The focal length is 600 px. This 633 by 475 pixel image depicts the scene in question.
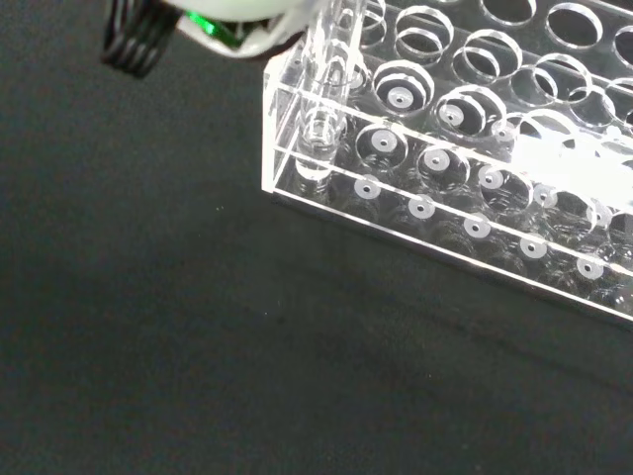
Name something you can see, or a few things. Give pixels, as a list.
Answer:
- clear rack [555,159]

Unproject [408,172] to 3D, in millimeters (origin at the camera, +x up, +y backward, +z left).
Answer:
(24, -221, -33)

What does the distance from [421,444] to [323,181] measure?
110 millimetres

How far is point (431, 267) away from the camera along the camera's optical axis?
24.5 cm

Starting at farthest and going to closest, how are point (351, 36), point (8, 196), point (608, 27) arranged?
1. point (8, 196)
2. point (608, 27)
3. point (351, 36)

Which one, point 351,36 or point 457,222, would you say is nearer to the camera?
point 351,36

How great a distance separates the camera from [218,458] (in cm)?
20.9

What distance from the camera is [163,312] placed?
22.8 cm

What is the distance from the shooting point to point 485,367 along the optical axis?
9.09 inches

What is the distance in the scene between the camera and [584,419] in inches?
8.92

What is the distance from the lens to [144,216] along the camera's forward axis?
243mm

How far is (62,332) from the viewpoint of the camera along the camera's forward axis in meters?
0.222

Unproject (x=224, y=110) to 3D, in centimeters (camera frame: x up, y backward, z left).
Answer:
(5.7, -26.7, 4.2)

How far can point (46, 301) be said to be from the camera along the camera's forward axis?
0.226 m

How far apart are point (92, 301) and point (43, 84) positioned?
103mm

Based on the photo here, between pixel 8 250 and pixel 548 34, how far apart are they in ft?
0.695

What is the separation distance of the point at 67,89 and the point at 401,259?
6.32 inches

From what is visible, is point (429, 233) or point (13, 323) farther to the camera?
point (429, 233)
